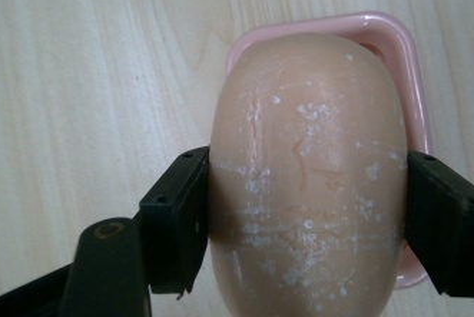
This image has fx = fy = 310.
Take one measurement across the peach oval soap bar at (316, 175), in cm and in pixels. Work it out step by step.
True size ~ 5.0 cm
Opposite edges: (209, 175), (405, 175)
Apparent size = 405 - 209 = 196 px
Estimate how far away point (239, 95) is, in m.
0.075
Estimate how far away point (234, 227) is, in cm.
7.5
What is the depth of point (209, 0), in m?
0.171
